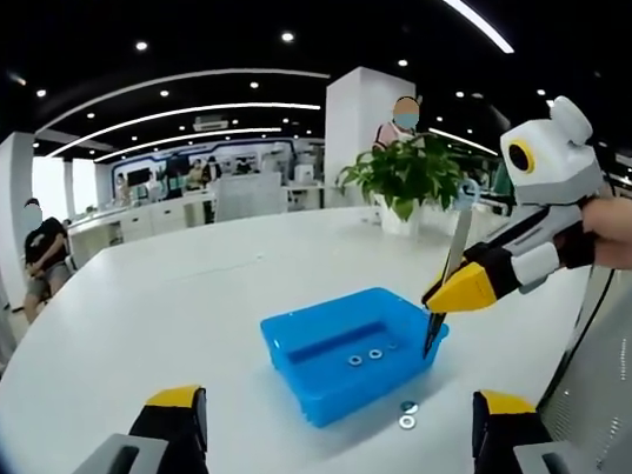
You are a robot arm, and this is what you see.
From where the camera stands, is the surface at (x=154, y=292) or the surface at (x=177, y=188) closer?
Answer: The surface at (x=154, y=292).
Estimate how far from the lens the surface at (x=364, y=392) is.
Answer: About 17.9cm.
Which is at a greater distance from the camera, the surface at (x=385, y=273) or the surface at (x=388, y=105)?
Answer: The surface at (x=388, y=105).
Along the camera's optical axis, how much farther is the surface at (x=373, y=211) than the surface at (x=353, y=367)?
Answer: About 98.3cm.
